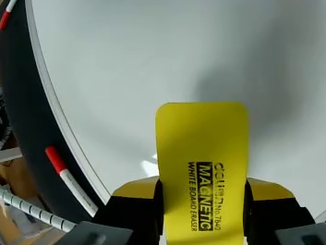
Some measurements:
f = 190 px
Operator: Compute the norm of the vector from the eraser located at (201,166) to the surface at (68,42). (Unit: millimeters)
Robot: 220 millimeters
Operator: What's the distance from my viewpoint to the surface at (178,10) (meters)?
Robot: 0.175 meters
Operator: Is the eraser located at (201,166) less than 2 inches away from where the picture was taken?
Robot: nope
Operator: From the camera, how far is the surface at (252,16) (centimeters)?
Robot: 15.6 centimeters
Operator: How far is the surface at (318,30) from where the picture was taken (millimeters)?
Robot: 138 millimeters
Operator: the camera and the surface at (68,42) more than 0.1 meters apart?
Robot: yep
